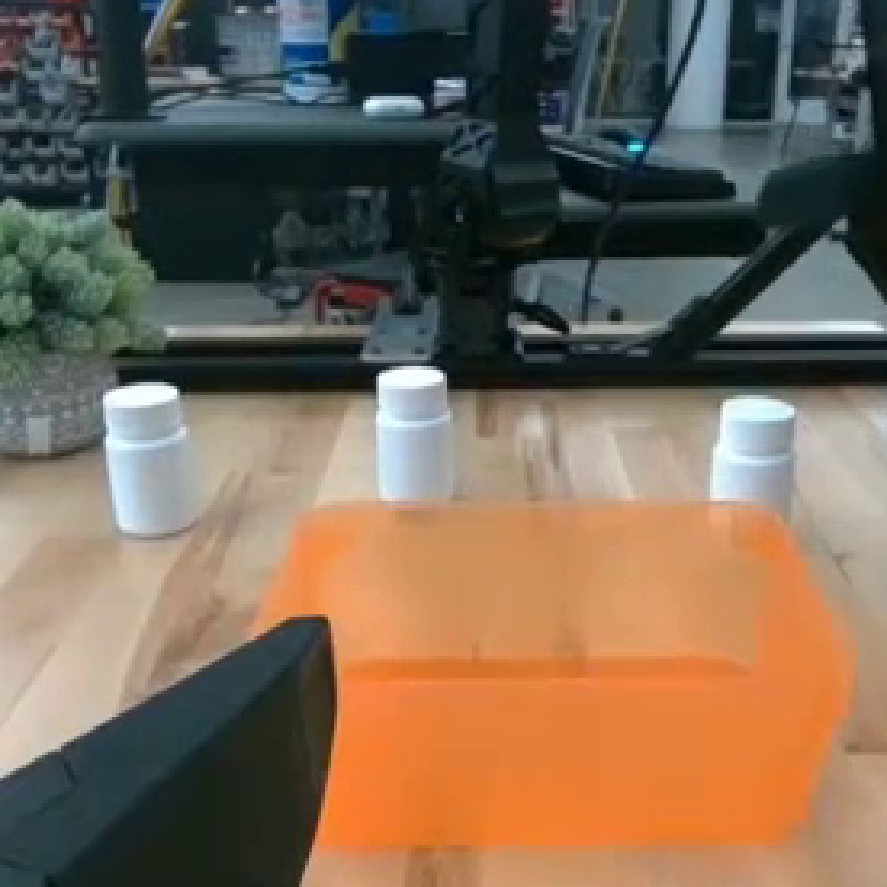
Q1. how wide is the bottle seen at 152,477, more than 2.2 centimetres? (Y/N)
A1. Y.

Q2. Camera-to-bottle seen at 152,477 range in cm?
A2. The depth of the bottle seen at 152,477 is 54.6 centimetres.

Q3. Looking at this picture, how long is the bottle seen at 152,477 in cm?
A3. The estimate for the length of the bottle seen at 152,477 is 8.2 centimetres.

